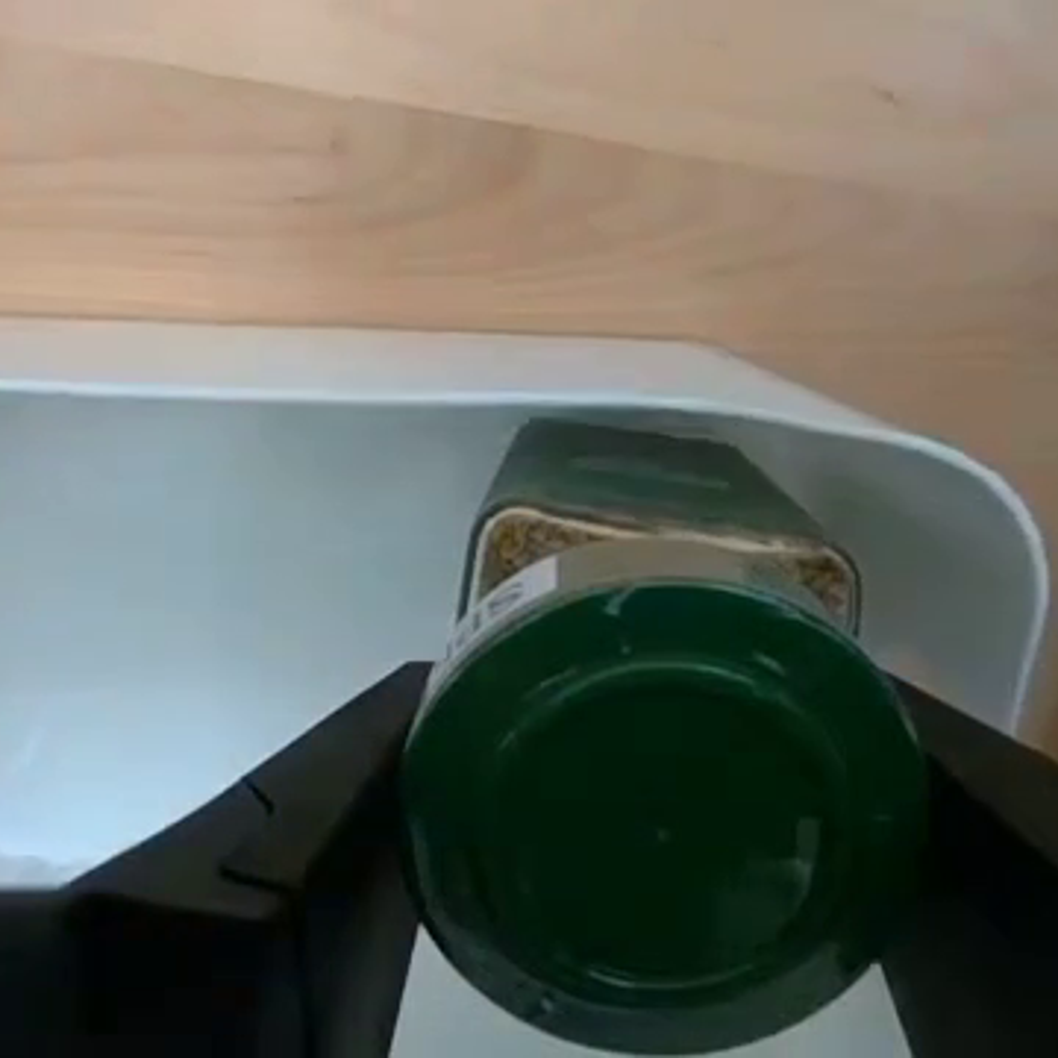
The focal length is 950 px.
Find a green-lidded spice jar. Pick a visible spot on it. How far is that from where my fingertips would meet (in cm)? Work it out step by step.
Where the fingertips would meet: at (637, 696), depth: about 10.9 cm
Green-lidded spice jar: at (668, 768), depth: about 7.6 cm
Ahead = object depth - fingertip depth = 7.6 - 10.9 = -3.3 cm
Right of the fingertips: about -0.1 cm
Down from the fingertips: about 0.0 cm
Distance = sqrt(ahead^2 + right^2 + down^2) = sqrt((-3.3)^2 + (-0.1)^2 + 0.0^2) = 3.3 cm
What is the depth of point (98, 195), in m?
0.165
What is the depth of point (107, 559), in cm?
19.1
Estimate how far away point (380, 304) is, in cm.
17.5
